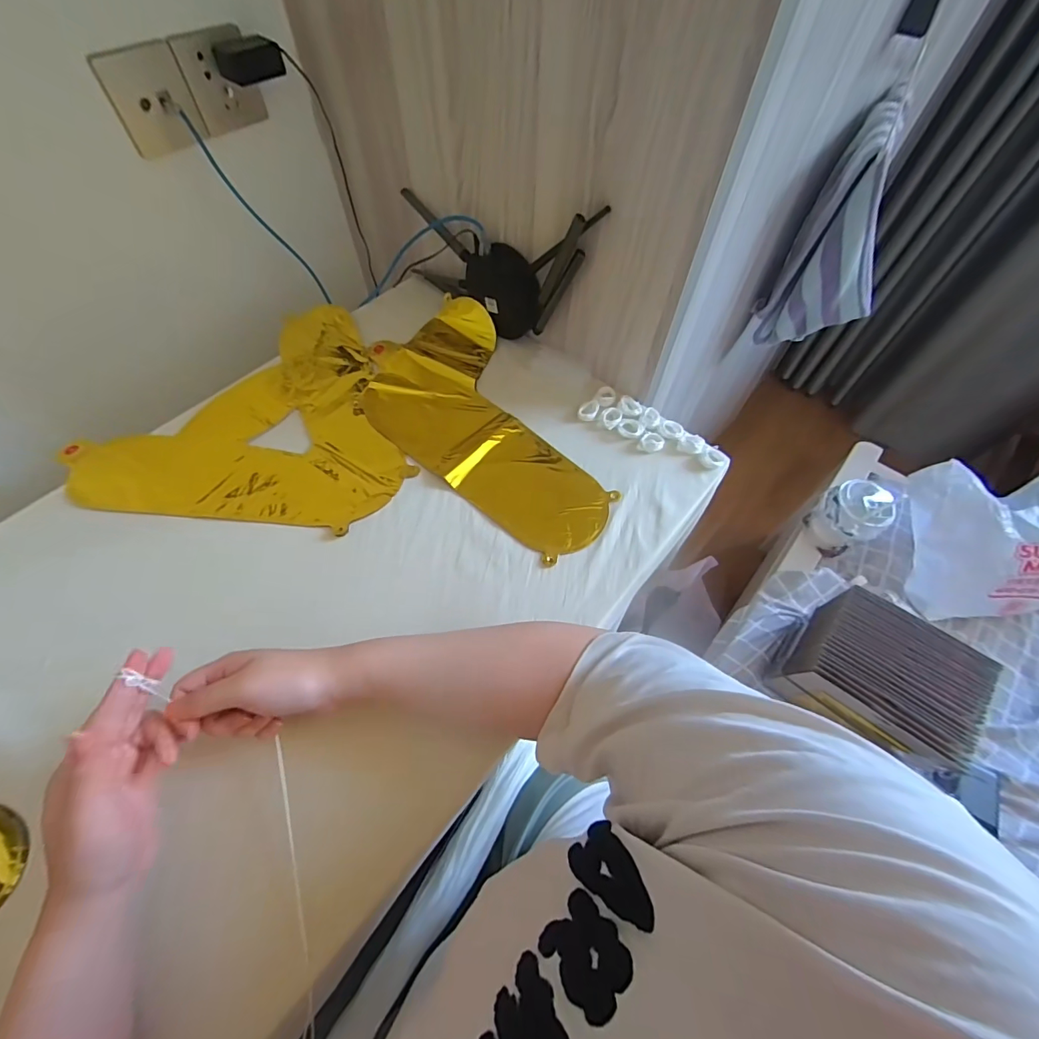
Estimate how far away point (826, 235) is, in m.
0.597
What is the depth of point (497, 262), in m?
0.582
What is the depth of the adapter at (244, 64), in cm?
56.4
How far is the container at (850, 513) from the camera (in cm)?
84.3
